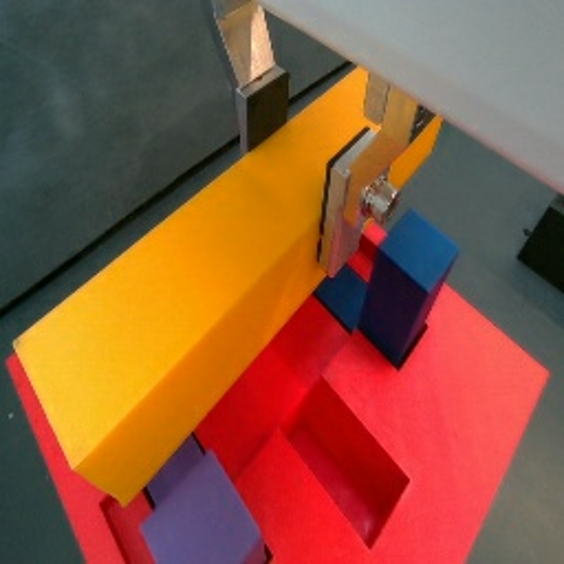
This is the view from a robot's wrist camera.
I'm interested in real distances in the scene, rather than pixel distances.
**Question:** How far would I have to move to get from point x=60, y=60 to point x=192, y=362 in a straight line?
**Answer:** 11.8 inches

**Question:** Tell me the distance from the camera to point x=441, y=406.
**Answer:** 7.5 inches

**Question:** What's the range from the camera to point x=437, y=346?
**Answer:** 8.2 inches

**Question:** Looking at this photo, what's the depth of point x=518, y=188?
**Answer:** 13.9 inches

